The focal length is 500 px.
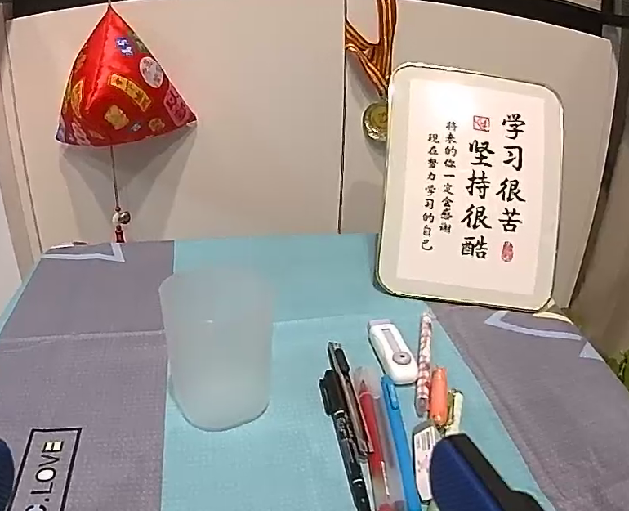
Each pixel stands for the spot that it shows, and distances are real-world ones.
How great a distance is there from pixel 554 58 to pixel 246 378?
2.555 feet

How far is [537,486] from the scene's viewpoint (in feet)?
0.976

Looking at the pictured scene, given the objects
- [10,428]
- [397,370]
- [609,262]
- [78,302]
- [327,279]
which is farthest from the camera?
[609,262]

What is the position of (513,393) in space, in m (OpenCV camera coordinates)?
(0.169, 0.110, 0.384)

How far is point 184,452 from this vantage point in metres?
0.311

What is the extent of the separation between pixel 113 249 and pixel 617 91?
3.088 feet

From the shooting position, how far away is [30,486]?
262 mm

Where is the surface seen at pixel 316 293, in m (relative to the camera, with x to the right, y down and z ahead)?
(0.002, 0.038, 0.507)

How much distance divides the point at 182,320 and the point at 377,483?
0.162m

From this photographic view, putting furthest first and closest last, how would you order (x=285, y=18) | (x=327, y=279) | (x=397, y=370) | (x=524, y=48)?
(x=524, y=48), (x=285, y=18), (x=327, y=279), (x=397, y=370)

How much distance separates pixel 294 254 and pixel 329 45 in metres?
0.349

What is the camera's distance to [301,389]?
379mm

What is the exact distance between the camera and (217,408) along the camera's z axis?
12.74 inches

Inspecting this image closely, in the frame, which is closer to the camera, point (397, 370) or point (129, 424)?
point (129, 424)

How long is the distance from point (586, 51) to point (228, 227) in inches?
28.72

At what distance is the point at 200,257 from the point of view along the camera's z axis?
1.850 ft

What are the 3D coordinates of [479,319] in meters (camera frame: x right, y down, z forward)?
(0.166, 0.060, 0.481)

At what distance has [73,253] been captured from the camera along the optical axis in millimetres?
558

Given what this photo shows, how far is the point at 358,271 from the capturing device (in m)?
0.551

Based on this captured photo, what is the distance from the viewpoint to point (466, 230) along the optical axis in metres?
0.500

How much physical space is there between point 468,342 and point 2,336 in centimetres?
43.7

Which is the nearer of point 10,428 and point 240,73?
point 10,428
